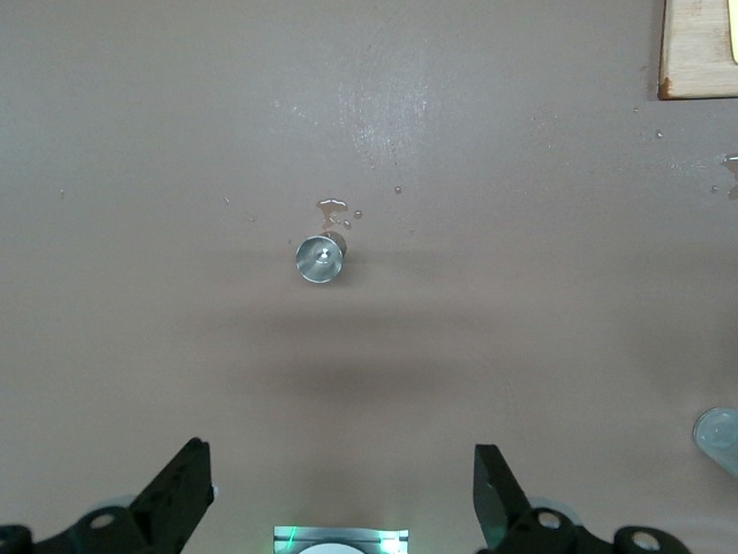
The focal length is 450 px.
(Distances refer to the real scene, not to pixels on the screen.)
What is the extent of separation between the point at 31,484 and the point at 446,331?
0.63 meters

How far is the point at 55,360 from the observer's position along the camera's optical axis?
1.970 ft

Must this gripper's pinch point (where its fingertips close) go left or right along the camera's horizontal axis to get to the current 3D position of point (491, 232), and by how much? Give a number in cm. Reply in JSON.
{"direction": "right", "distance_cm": 16.1}

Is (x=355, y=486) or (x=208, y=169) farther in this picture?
(x=355, y=486)

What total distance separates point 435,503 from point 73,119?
0.70 m

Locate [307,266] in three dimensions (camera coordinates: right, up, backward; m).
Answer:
(-0.067, 0.016, -0.457)

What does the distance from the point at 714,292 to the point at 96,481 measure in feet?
2.91

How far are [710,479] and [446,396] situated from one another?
40.1cm

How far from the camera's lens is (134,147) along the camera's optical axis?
54.7cm

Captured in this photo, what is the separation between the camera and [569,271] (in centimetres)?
57.5

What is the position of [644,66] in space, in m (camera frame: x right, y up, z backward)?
(0.322, 0.256, -0.525)

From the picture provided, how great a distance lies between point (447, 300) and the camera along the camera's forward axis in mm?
583

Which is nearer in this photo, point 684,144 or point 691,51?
point 691,51

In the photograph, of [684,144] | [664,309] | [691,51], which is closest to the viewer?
[691,51]

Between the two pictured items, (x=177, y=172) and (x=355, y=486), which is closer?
(x=177, y=172)

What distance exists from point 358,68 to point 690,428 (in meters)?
0.65

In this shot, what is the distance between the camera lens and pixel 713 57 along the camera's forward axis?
50.6 cm

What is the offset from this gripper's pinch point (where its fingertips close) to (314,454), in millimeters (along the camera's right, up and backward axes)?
(-72, -179, -462)

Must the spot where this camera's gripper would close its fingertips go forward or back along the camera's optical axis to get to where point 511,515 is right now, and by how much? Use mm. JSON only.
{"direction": "back", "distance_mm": 52}

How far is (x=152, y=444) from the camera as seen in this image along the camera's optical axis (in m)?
0.62

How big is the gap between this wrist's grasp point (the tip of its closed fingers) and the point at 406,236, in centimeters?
42.4

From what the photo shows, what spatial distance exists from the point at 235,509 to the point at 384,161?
0.53 m

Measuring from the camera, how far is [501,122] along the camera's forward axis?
53.9cm

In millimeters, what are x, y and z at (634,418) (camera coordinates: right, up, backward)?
(363, -189, -614)

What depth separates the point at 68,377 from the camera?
605mm

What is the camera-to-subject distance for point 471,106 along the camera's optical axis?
0.54m

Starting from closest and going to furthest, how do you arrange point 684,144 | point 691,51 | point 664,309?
1. point 691,51
2. point 684,144
3. point 664,309
